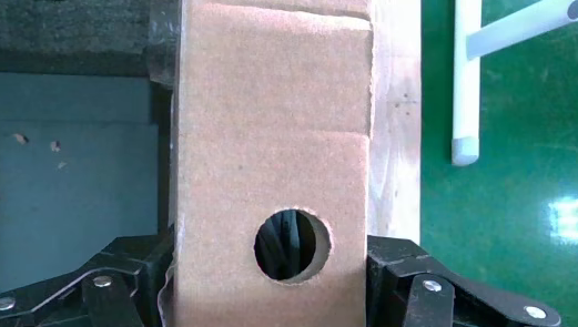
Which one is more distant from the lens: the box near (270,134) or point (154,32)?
point (154,32)
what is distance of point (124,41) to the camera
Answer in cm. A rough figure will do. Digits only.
35
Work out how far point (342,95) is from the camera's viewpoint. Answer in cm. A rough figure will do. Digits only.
13
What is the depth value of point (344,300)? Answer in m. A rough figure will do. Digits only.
0.13
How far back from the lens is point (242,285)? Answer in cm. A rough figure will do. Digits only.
13
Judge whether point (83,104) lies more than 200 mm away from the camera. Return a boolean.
true
